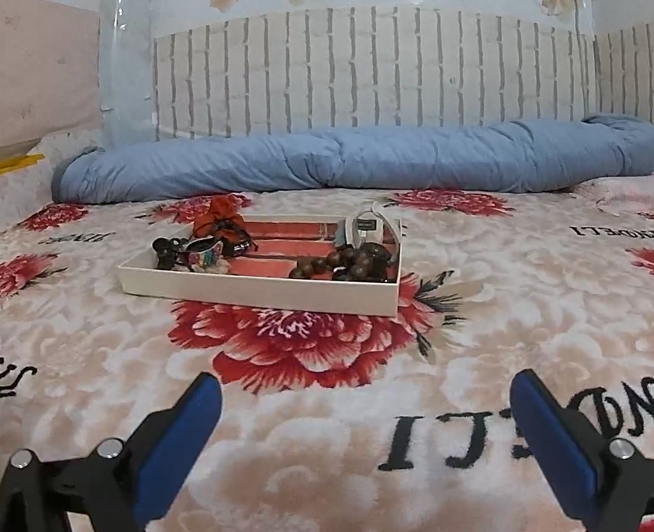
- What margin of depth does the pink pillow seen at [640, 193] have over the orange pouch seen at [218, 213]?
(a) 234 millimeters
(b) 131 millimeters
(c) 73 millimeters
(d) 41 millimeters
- b
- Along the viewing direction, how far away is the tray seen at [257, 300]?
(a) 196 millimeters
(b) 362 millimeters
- b
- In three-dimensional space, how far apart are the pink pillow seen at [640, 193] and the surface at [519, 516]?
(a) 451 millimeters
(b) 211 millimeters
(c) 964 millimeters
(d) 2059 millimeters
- c
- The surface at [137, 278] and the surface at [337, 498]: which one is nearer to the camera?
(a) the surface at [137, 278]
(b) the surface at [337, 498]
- b
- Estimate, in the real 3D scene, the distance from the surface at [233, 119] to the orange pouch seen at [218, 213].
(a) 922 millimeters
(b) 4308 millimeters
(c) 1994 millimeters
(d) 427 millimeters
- a
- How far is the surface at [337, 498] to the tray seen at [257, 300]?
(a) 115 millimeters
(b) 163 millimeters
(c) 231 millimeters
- c
